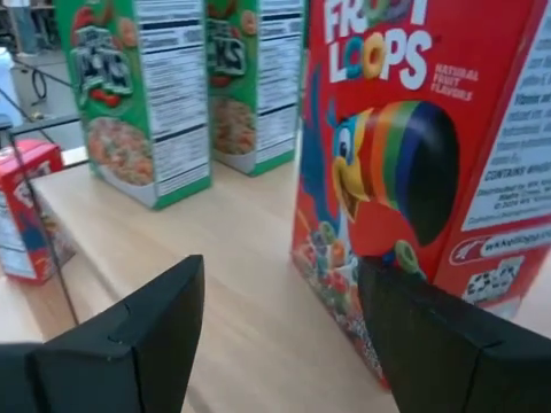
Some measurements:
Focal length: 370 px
| the low light-wood shelf at pixel <223, 264> distance to camera | 163mm |
| sensor-to-surface at <78, 53> distance | 184mm |
| the surface at <545, 67> camera depth | 70mm |
| farther object (the surface at <347, 80> | the surface at <437, 59>) | The surface at <347, 80> |
| sensor-to-surface at <412, 318> distance | 79mm |
